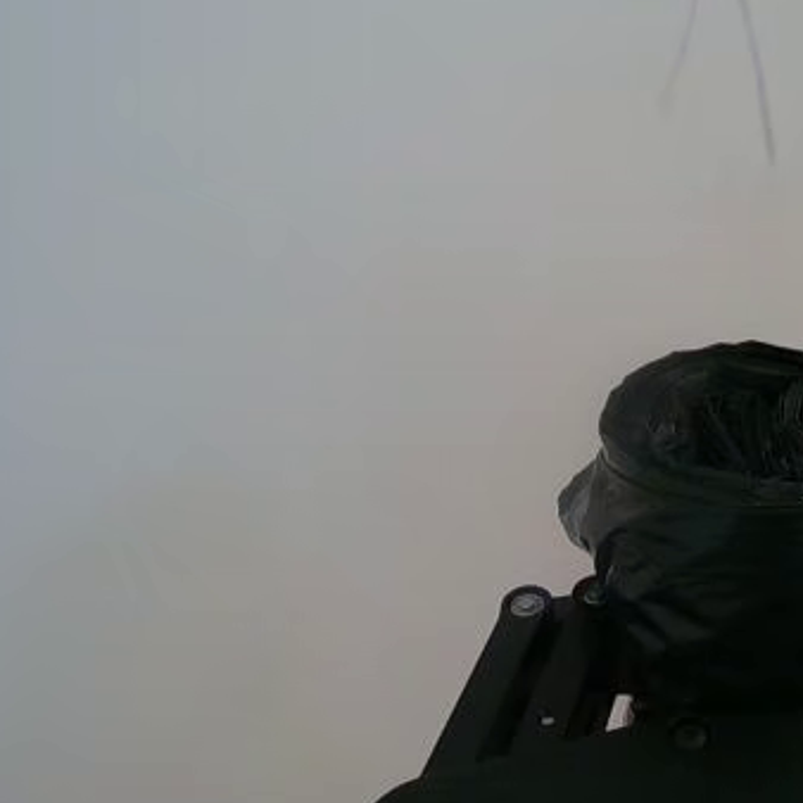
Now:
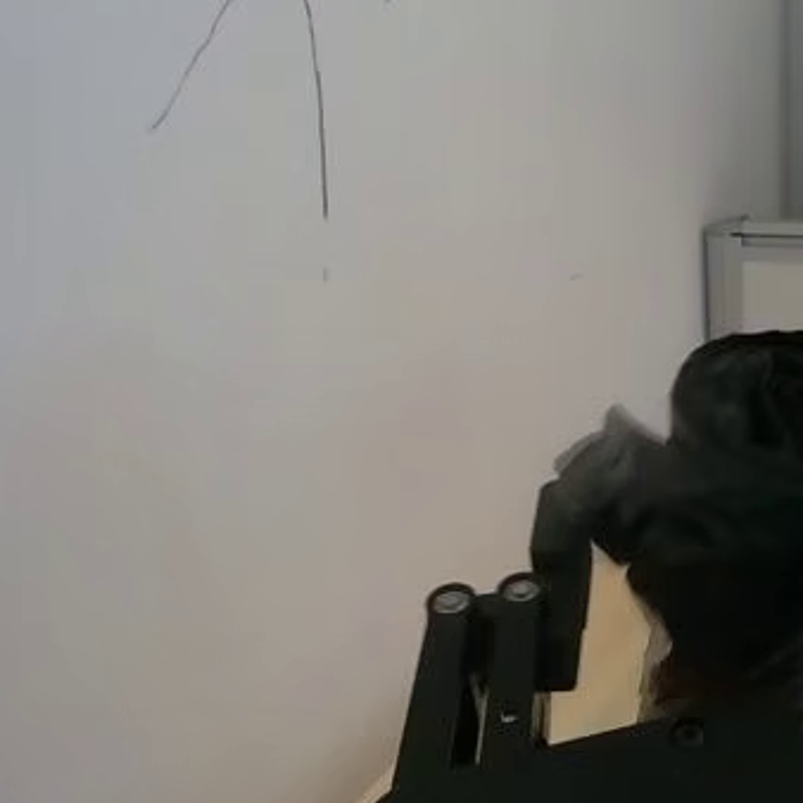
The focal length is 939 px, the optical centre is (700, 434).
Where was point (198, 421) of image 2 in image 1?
[707, 323]
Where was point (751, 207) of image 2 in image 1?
out of view
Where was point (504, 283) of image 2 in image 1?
out of view
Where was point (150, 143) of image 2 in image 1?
[661, 124]
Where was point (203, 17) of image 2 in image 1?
[680, 27]
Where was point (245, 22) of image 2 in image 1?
[705, 23]
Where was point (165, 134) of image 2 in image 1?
[668, 116]
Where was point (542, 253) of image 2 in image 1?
out of view
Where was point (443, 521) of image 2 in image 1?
out of view
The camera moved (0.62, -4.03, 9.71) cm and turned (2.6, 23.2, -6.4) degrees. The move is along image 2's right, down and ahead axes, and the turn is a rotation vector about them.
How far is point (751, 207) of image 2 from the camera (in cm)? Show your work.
Match in image 1: out of view, so can't triangulate
Estimated depth ≈ 93.2 cm
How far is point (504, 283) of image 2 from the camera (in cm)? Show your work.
Match in image 1: out of view, so can't triangulate
Estimated depth ≈ 52.4 cm
